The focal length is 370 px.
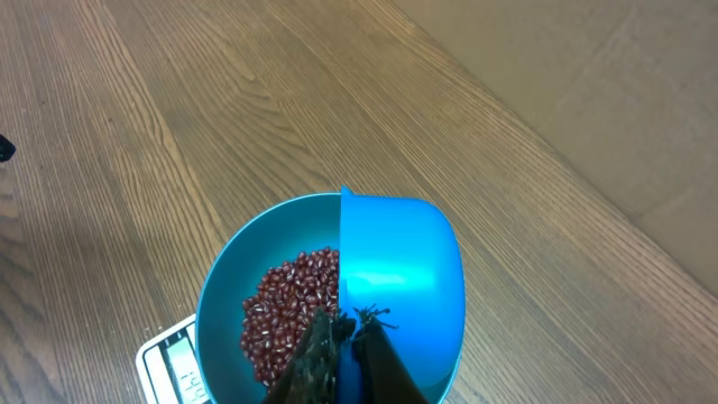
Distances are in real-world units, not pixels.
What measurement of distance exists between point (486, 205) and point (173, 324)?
0.32m

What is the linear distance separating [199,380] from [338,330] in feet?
0.84

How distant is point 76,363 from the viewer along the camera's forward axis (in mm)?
295

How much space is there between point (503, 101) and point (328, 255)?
31.9cm

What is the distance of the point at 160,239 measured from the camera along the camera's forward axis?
351 mm

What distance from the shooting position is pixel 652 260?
36.6 cm

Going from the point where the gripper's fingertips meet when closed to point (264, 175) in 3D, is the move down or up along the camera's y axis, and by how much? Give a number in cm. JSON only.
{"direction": "up", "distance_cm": 6.1}

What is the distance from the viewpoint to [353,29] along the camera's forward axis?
52.5cm

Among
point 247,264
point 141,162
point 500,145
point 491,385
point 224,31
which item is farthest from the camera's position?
point 224,31

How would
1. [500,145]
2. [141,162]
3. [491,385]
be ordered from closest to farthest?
1. [491,385]
2. [141,162]
3. [500,145]

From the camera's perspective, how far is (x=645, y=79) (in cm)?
32.1

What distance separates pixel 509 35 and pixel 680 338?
0.35 m

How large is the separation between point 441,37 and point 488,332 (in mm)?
390

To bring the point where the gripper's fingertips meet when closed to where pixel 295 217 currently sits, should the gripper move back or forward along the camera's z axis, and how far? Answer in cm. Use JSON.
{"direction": "forward", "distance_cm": 18.3}

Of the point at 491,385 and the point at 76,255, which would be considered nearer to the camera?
the point at 491,385

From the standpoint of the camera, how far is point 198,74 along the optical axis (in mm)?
464

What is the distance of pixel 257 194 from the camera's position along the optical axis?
1.252 ft

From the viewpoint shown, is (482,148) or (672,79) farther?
(482,148)

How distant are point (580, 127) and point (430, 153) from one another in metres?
0.16

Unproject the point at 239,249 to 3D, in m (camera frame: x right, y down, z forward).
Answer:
(-0.082, 0.035, 0.256)

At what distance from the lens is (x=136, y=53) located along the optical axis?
47.8cm

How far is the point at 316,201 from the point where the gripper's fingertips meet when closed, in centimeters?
18.1

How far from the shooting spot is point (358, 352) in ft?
0.25

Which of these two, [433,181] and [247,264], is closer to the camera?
[247,264]

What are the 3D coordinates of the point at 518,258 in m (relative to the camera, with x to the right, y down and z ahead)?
(0.162, 0.058, 0.360)

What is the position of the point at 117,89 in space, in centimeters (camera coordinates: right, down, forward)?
(-29.4, -13.7, 44.5)

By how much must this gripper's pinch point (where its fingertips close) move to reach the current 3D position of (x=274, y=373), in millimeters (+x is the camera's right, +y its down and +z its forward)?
(-56, 85, 157)
